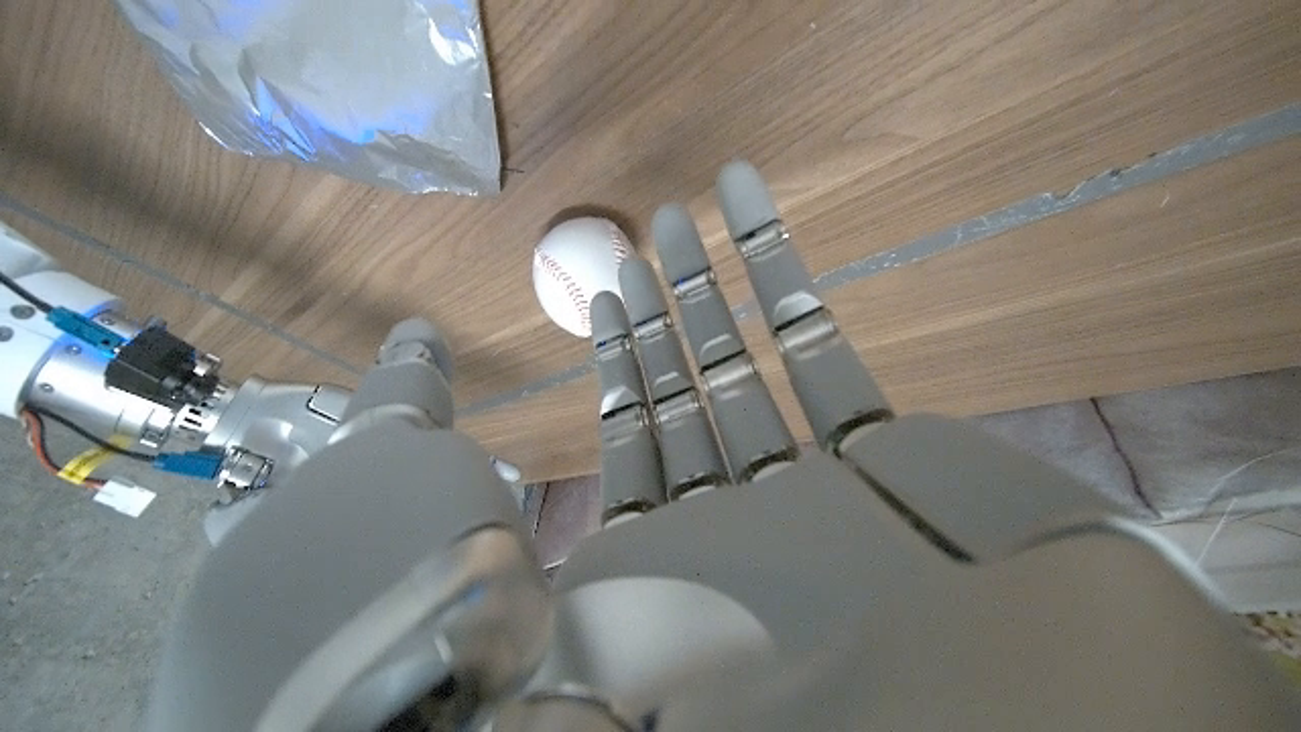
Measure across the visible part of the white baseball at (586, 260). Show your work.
Actual span ~ 6.7 cm
Opposite edges: (546, 312), (615, 224)
Span in pixels = sqrt((615 - 546)**2 + (312 - 224)**2) = 112 px
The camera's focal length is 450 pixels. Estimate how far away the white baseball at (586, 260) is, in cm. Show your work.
Distance = focal length * actual span / span in pixels = 450 * 6.7 / 112 = 26.9 cm
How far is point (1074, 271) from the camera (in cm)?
30.4
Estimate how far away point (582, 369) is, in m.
0.483
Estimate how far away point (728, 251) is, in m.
0.322
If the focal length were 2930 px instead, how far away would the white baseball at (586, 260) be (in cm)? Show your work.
Distance = focal length * actual span / span in pixels = 2930 * 6.7 / 112 = 175.3 cm
